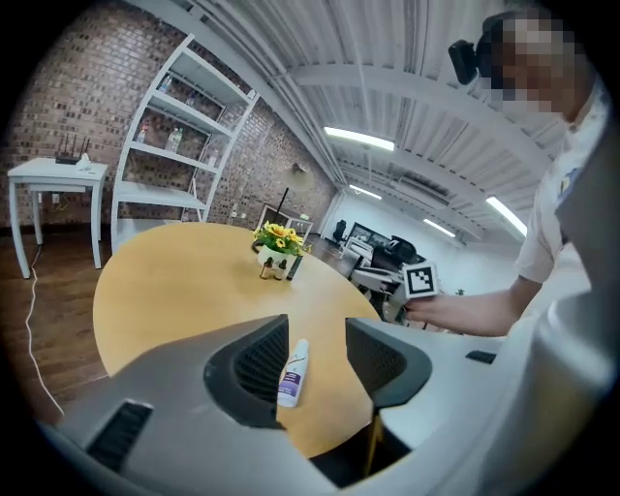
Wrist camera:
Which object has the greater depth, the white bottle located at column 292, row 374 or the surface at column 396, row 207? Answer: the surface at column 396, row 207
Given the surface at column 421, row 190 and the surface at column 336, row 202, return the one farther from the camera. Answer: the surface at column 336, row 202
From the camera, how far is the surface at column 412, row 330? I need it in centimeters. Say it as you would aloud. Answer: six centimetres
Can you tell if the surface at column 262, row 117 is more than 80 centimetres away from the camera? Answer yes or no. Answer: yes
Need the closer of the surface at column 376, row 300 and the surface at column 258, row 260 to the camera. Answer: the surface at column 258, row 260
